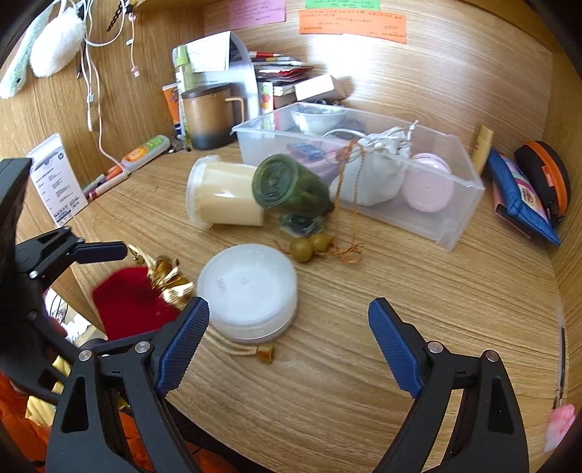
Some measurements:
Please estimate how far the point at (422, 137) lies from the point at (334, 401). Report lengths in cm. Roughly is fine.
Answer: 30 centimeters.
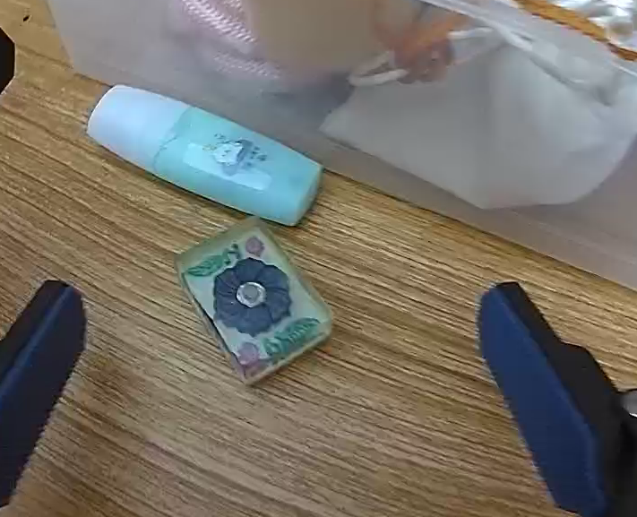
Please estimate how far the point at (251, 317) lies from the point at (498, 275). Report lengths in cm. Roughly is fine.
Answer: 7 centimeters.
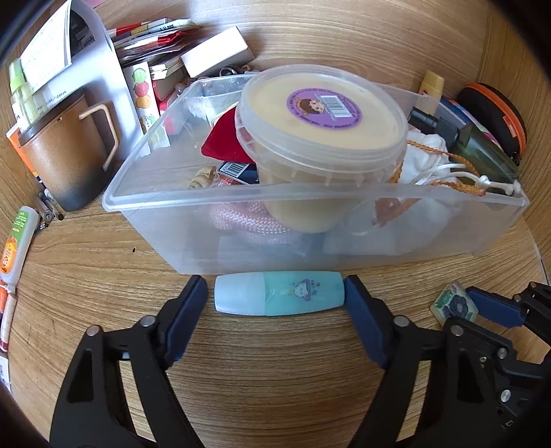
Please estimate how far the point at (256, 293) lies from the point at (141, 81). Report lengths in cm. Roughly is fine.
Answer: 20 centimeters.
